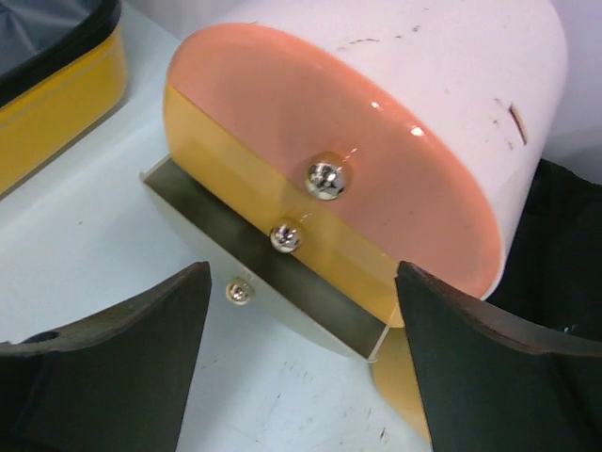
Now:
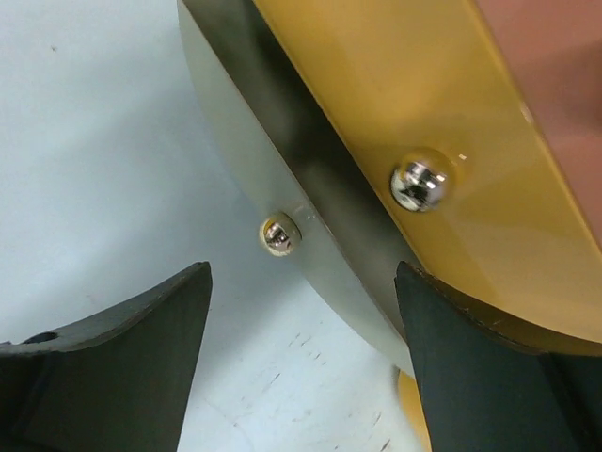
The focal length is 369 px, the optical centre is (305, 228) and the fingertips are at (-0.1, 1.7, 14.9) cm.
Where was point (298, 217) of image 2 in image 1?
[247, 279]
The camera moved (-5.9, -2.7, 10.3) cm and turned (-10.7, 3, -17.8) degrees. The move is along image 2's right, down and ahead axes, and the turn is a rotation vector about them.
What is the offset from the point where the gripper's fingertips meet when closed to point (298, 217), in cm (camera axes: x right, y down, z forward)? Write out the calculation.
Match in image 1: (247, 279)
Lens distortion: small
Corrected for the turn = (247, 279) rotated by (10.7, -3, 17.8) degrees = (225, 188)
Disparity in x = 225 - 298 = -73 px
Pixels from centre = 225 - 305 = -80 px
Depth = (focal length · move right - pixels from centre · move ahead) / disparity = (369 · (-5.9) - (-80) · 10.3) / (-73) = (-2177.1 - (-824)) / (-73) = -1353.1 / (-73) = 18.5 cm
Right of the camera = (x - centre x) · depth / focal length = (298 - 305) · 18.5 / 369 = -0.4 cm
Down from the camera = (y - centre y) · depth / focal length = (217 - 228) · 18.5 / 369 = -0.6 cm
From the fingertips = (right, down, depth) - fingertips = (-0.4, -0.6, 18.5) - (-0.1, 1.7, 14.9) = (-0.3, -2.3, 3.6) cm
Would closing now pinch that exact spot? no
